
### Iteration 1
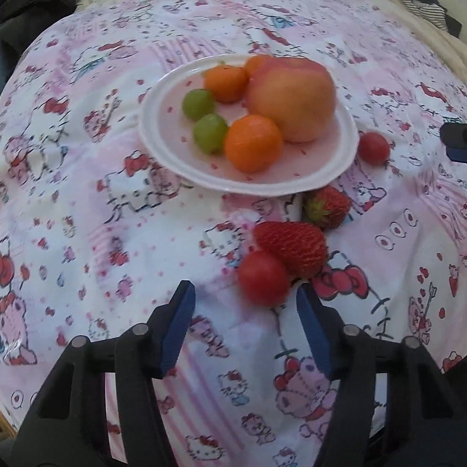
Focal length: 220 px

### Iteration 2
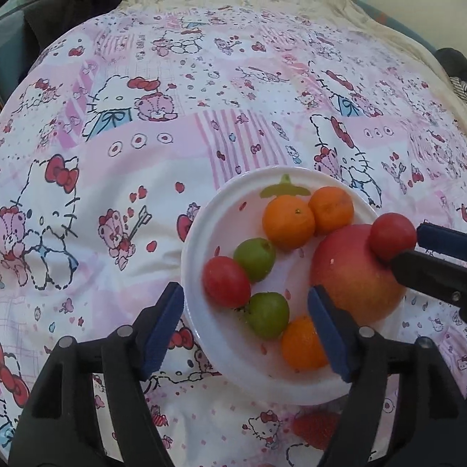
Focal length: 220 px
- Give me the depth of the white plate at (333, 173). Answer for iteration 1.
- around 15.1 centimetres
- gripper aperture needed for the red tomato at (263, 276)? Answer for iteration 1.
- around 3.0 centimetres
